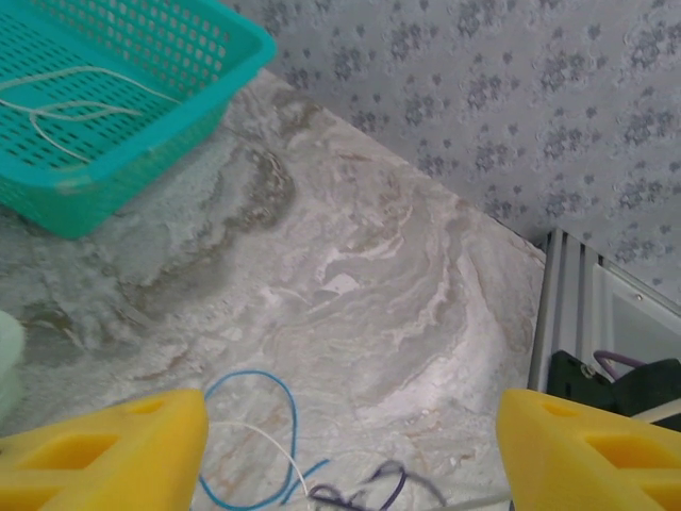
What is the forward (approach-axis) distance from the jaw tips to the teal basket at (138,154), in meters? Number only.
0.179
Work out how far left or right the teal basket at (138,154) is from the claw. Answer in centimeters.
12.7 left
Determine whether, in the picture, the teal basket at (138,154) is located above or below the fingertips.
above
